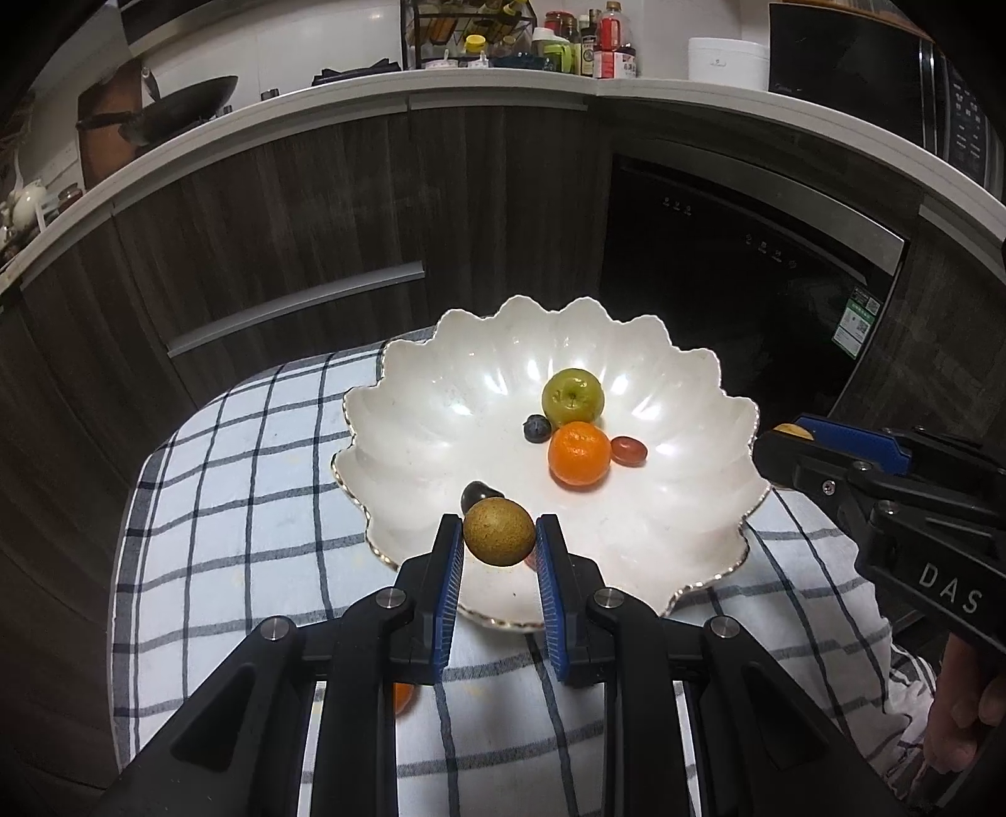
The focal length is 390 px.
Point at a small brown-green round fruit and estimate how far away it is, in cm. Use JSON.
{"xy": [499, 531], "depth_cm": 11.0}
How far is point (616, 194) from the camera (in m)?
0.667
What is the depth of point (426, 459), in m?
0.285
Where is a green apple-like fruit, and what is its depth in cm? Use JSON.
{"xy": [572, 397], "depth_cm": 27.5}
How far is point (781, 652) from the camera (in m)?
0.167
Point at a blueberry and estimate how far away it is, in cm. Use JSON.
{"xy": [537, 428], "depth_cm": 29.3}
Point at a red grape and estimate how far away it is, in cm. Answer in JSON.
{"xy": [629, 450], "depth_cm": 27.1}
